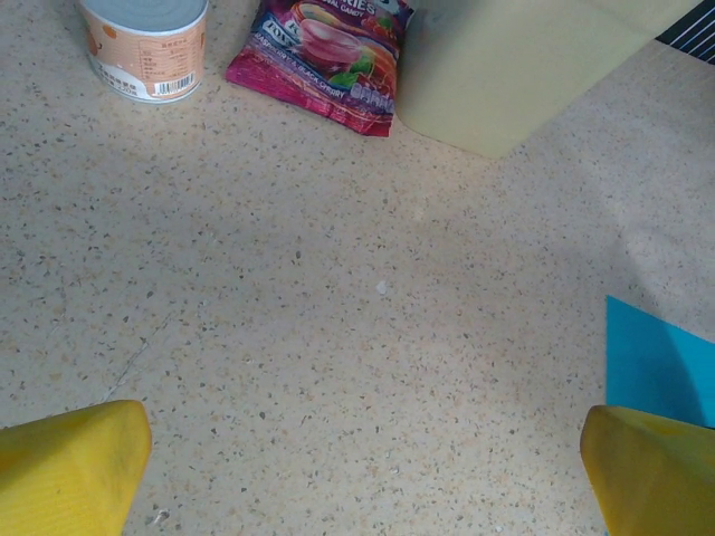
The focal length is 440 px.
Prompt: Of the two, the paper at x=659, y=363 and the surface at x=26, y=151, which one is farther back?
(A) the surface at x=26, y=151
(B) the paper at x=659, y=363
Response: B

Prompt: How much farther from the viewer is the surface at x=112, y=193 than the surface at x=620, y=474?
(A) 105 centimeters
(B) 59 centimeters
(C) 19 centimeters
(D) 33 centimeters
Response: C

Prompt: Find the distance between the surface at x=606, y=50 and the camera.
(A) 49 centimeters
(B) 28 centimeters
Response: B

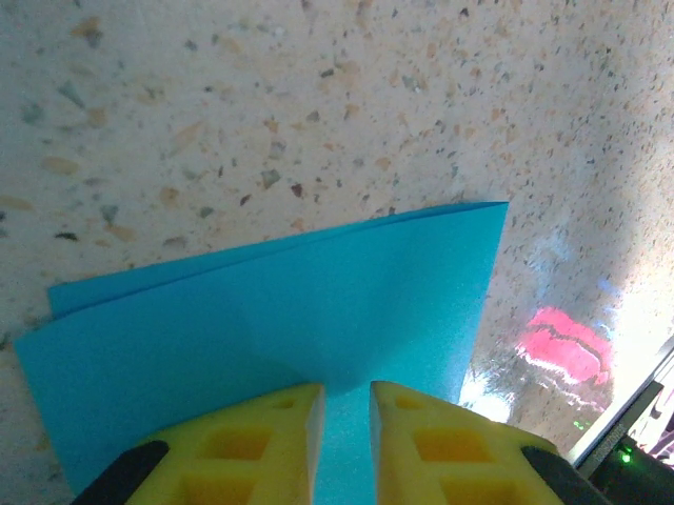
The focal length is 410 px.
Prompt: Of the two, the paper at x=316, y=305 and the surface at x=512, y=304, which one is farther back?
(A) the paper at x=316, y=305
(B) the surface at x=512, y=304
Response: B

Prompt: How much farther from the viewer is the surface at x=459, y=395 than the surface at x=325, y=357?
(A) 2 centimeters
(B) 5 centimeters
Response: B

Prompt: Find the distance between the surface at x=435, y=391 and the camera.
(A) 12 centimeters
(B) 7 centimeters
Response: A

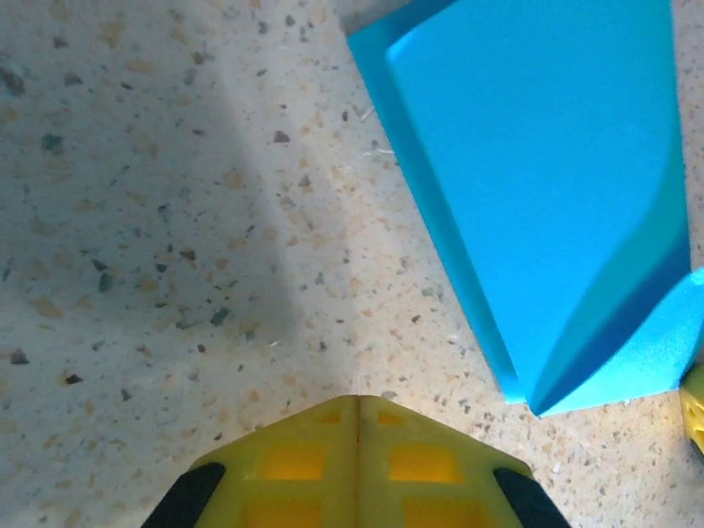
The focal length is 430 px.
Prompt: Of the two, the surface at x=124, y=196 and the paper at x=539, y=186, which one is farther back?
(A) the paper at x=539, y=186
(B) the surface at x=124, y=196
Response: A

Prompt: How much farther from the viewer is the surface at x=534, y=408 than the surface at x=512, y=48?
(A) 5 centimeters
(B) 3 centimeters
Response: B

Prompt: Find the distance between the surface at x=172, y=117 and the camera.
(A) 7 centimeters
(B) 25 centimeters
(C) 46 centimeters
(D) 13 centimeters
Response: A

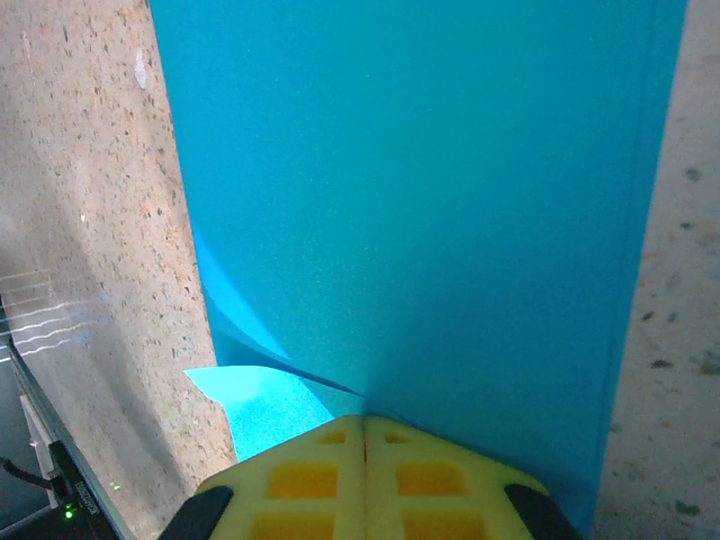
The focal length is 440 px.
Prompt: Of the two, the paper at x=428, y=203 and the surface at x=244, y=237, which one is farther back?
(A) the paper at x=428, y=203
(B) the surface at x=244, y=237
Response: B

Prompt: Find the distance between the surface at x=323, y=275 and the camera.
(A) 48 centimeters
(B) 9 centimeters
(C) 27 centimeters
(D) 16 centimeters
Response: B

